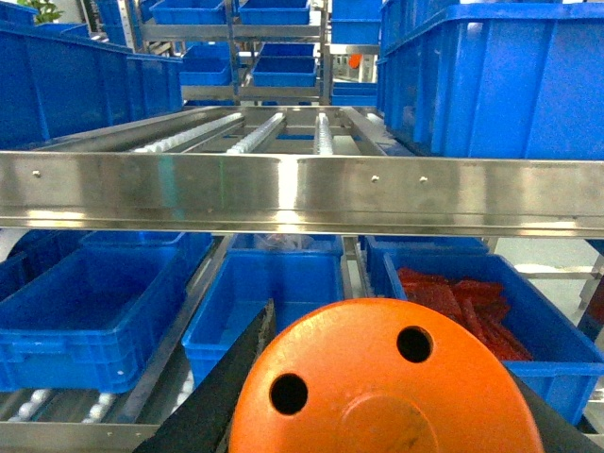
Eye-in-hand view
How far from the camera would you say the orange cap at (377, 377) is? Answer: Roughly 3 inches.
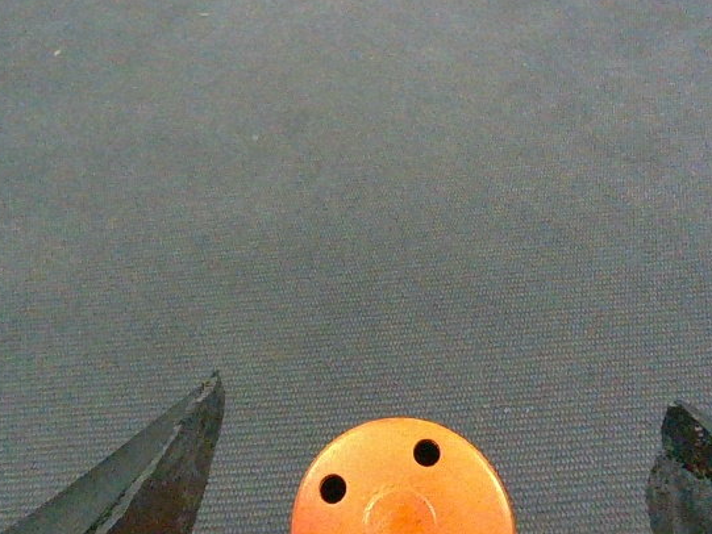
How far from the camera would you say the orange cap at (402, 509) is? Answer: Roughly 4 inches.
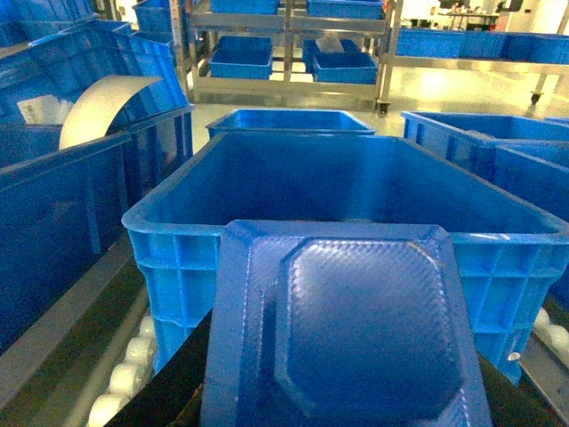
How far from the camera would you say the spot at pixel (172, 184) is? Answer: Roughly 13 inches.
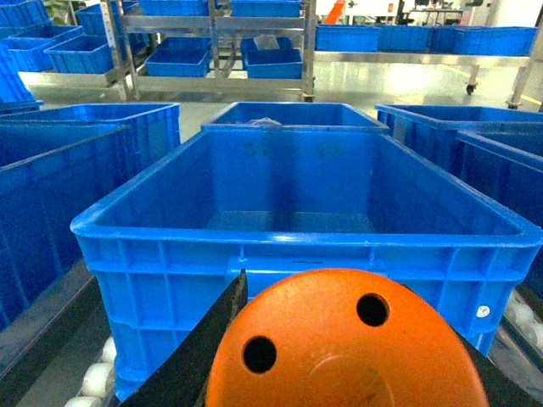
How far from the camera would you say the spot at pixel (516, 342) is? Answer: Roughly 14 inches.
